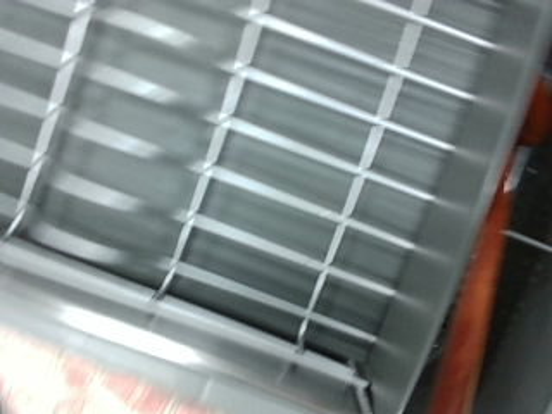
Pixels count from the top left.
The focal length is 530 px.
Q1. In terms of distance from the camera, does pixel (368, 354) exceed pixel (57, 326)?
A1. Yes

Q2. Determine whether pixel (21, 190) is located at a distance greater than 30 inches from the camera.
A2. No

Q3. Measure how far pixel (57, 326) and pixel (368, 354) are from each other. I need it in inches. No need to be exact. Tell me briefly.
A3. The estimated distance from pixel (368, 354) to pixel (57, 326) is 7 inches.

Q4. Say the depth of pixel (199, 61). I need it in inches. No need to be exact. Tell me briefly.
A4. Relative to the camera, pixel (199, 61) sits at a depth of 12 inches.

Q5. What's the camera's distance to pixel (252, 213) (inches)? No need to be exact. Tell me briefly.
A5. Pixel (252, 213) has a depth from the camera of 13 inches.

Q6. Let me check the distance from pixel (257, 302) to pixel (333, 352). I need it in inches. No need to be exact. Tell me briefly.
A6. Going straight from pixel (257, 302) to pixel (333, 352) covers 2 inches.

